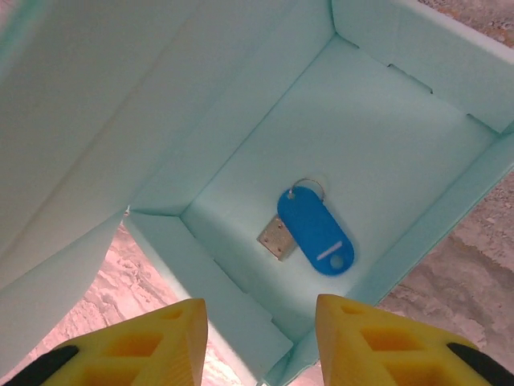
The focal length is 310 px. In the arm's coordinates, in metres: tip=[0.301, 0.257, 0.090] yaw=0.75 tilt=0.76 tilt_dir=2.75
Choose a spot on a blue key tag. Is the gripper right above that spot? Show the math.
Blue key tag: pixel (320, 237)
Spot straight below the gripper: (314, 293)
Offset right in the picture ≈ 0.006 m
Offset up in the picture ≈ 0.027 m
Picture right, in the arm's axes = (cos(yaw), sin(yaw)) = (cos(0.75), sin(0.75)) = (0.732, 0.682)
Picture up, in the arm's axes = (-sin(yaw), cos(yaw)) = (-0.682, 0.732)
Move = offset right * picture right + offset up * picture up = 0.006 * (0.732, 0.682) + 0.027 * (-0.682, 0.732) = (-0.014, 0.024) m
Target = tip + move = (0.301, 0.257) + (-0.014, 0.024) = (0.287, 0.281) m
Length of the move = sqrt((-0.014)^2 + 0.024^2) = 0.028 m
Lined up (within 0.02 m)? 0.028 >= 0.02, so no
